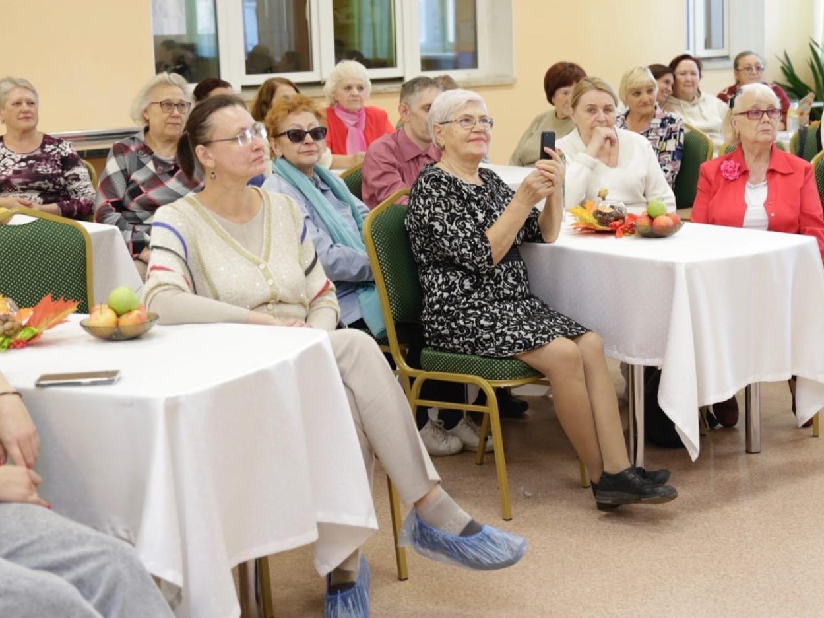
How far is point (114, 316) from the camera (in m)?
2.662
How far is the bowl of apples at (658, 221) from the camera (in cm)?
397.5
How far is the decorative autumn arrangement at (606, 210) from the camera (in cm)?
410.9
